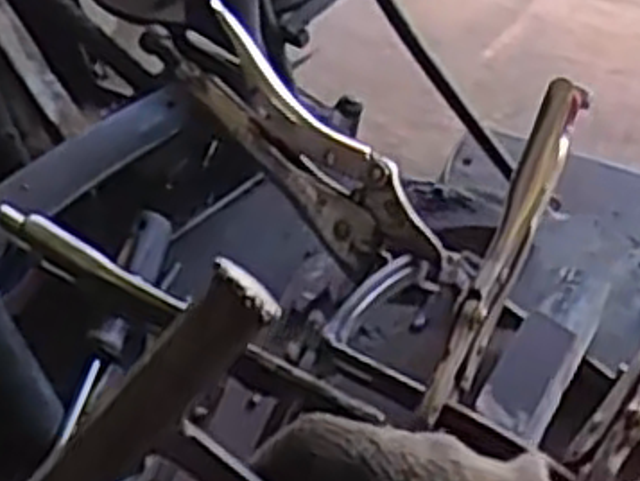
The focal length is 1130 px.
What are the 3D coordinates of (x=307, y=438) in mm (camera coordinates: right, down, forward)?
(-4, 61, 361)

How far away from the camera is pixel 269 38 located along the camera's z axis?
0.85m

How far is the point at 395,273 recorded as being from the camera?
57.5 centimetres

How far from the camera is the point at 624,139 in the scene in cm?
189.6

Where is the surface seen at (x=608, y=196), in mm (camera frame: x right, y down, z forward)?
(286, -43, 1109)

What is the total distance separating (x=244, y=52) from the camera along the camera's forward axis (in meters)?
0.64

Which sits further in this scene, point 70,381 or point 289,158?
point 70,381

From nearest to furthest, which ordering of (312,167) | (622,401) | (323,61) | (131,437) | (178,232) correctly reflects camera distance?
(131,437), (622,401), (312,167), (178,232), (323,61)

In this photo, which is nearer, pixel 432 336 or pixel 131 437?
pixel 131 437

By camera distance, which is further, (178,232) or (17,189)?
(178,232)

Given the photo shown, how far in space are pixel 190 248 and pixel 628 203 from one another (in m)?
0.50

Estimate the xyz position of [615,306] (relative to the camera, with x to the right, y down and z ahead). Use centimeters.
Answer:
(17.4, 3.8, 66.0)

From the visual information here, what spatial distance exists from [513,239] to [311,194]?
148mm

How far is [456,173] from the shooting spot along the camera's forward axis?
3.950 ft

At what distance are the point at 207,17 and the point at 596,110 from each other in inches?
55.18

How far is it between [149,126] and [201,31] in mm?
179

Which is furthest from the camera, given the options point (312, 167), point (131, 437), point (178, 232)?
point (178, 232)

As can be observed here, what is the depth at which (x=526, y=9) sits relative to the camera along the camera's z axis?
7.713ft

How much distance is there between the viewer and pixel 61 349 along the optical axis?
0.73 meters

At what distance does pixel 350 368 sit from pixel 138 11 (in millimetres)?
456

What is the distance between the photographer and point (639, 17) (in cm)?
225.9

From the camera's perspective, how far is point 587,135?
1893 millimetres

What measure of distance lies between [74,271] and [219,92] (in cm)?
14.7
